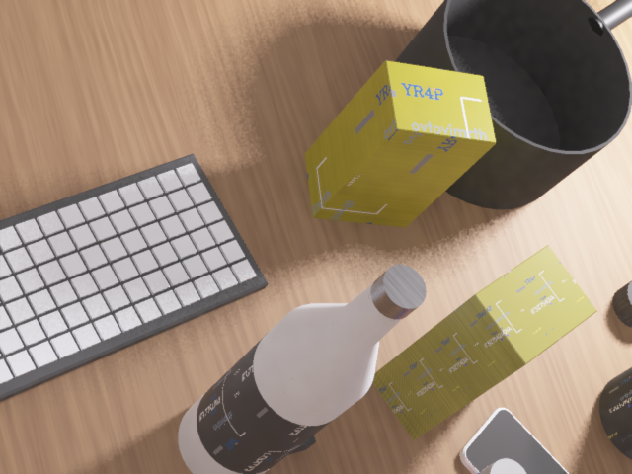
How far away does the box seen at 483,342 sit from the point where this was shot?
108.9cm

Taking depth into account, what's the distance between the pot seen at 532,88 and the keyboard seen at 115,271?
51.5cm

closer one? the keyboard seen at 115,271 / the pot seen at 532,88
the keyboard

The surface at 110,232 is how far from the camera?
114.9cm

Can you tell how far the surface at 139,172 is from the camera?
119.1cm

